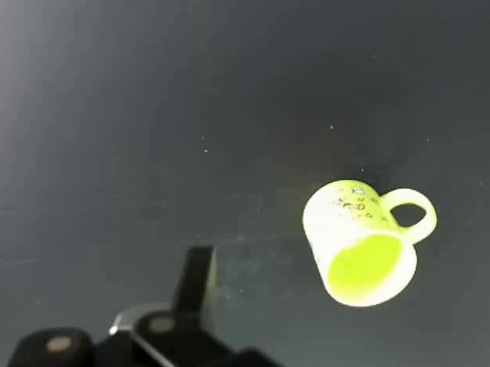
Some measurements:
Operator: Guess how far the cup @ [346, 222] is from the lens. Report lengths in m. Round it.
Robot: 0.52 m.
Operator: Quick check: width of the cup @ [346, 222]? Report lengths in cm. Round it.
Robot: 11 cm.
